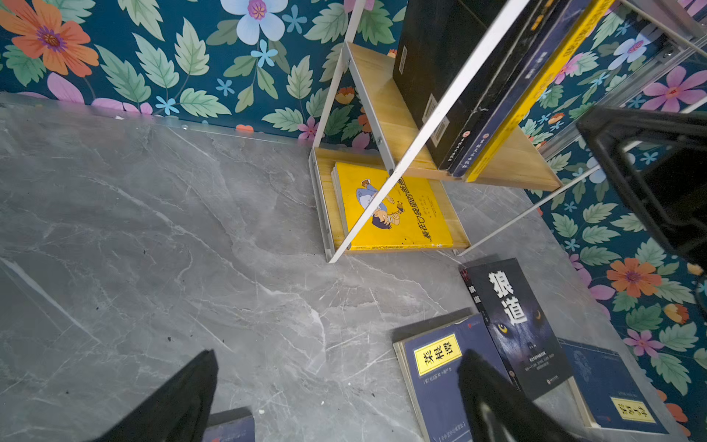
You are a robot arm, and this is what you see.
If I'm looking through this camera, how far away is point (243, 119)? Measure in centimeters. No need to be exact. Approximately 47 cm.
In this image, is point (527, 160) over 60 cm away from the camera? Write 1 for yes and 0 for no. 0
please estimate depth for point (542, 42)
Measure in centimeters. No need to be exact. About 15 cm.
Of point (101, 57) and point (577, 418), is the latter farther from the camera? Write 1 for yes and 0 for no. 1
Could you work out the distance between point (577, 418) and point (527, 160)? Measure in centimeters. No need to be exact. Roughly 42 cm in a straight line.
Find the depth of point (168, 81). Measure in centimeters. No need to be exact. About 39 cm from the camera.
